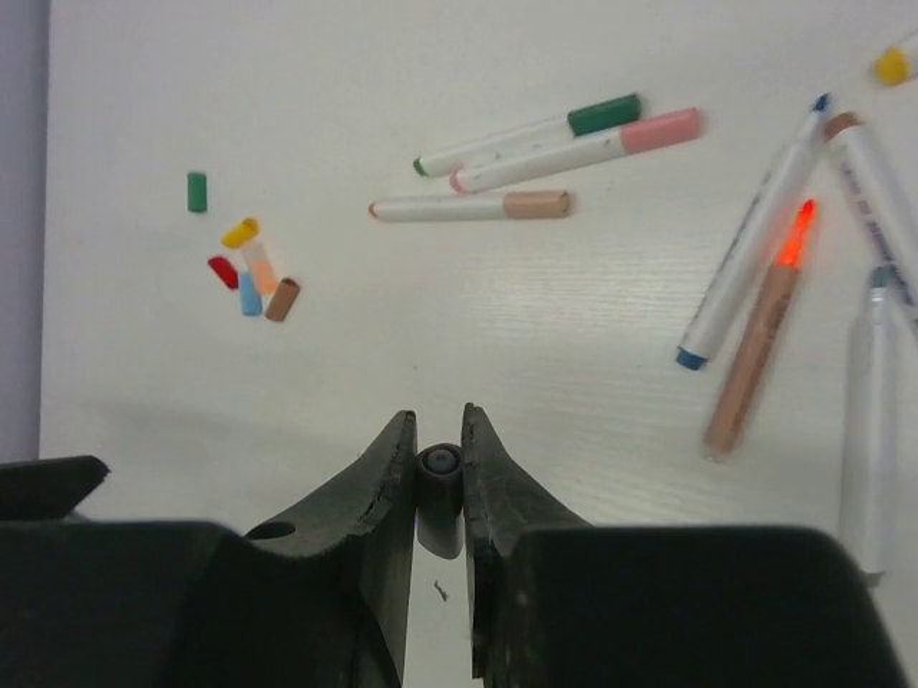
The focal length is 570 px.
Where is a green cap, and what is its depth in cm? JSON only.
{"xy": [620, 111], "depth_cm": 24.7}
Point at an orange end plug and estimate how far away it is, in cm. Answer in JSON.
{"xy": [792, 250], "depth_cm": 21.0}
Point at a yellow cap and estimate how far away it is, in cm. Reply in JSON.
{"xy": [891, 68], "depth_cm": 19.2}
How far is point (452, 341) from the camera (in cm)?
31.1
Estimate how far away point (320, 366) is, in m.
0.376
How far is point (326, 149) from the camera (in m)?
0.374
